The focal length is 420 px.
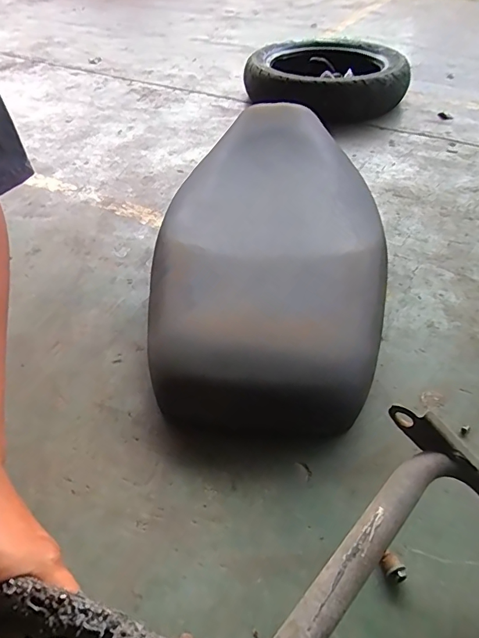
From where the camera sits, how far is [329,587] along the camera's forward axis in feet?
0.879

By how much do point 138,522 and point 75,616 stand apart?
18.6 centimetres

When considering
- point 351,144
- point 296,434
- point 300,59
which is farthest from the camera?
point 300,59

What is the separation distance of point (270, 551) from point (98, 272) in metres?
0.485

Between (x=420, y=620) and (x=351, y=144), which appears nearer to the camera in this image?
(x=420, y=620)

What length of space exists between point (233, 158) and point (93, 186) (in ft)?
1.078

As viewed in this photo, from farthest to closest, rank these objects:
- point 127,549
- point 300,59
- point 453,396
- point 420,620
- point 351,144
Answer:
point 300,59 > point 351,144 > point 453,396 > point 127,549 > point 420,620

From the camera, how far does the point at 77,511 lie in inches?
16.71

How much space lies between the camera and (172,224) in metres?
0.628

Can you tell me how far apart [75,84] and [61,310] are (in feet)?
3.370

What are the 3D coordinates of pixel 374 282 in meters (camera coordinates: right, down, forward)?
(0.169, -0.046, 0.525)

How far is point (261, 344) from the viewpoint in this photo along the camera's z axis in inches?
18.65

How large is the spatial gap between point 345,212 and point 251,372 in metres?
0.310

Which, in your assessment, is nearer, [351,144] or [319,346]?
[319,346]

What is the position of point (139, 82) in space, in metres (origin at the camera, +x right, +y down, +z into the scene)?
(-0.305, -0.722, 1.272)

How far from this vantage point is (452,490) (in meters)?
0.421

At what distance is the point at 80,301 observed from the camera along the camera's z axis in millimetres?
633

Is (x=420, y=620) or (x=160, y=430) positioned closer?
(x=420, y=620)

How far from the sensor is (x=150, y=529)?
41.2 centimetres

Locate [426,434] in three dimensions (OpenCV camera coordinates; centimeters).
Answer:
(15.1, 9.3, 33.7)

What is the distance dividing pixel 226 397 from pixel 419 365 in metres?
0.255

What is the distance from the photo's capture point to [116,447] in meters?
0.471

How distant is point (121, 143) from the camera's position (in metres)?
1.003
